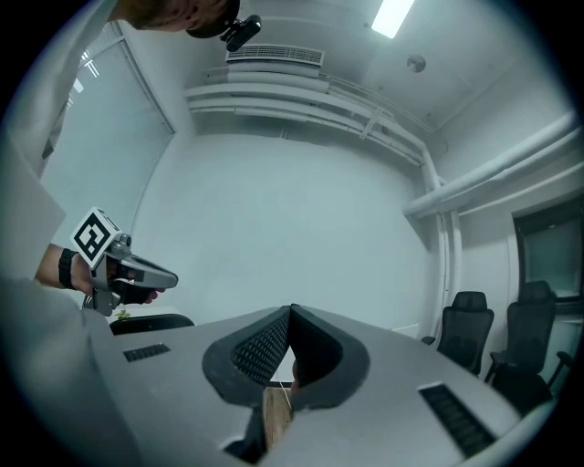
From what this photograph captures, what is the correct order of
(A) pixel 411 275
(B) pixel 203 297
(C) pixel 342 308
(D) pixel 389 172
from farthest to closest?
(D) pixel 389 172 → (A) pixel 411 275 → (C) pixel 342 308 → (B) pixel 203 297

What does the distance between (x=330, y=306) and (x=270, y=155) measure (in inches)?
65.16

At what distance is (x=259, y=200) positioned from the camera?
1254 millimetres

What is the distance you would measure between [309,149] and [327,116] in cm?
41.7

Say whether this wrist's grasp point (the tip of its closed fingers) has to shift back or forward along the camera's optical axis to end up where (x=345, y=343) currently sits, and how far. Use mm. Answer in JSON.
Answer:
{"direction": "back", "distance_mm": 47}

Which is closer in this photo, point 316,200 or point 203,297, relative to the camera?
point 203,297

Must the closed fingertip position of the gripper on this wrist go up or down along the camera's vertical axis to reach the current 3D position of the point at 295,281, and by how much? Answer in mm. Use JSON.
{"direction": "down", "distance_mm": 326}

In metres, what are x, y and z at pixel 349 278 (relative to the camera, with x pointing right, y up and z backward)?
(0.523, -0.388, -1.215)

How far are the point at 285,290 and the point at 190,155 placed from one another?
1.840 meters

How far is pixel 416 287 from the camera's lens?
129.8 cm

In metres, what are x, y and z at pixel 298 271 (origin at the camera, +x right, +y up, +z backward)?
(0.047, -0.295, -1.172)

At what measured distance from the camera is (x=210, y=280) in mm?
1062

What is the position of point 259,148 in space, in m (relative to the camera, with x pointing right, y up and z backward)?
(-0.383, 1.012, -1.376)

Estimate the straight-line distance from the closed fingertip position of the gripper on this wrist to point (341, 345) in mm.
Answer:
58

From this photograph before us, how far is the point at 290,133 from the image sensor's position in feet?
4.842

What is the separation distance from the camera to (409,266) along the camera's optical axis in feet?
4.378

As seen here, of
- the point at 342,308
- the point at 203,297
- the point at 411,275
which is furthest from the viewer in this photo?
the point at 411,275

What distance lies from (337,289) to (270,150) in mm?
1603

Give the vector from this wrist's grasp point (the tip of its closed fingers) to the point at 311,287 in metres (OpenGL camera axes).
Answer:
(0.166, -0.388, -1.052)

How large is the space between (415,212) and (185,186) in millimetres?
2639

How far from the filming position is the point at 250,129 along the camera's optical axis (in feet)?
4.676

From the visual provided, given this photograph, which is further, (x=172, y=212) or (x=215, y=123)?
(x=215, y=123)

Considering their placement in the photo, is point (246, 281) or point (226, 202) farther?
point (226, 202)

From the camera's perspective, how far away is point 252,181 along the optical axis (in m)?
1.284

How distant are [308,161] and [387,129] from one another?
1115mm

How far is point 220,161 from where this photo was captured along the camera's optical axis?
4.226ft

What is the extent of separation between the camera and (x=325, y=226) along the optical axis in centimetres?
128.3
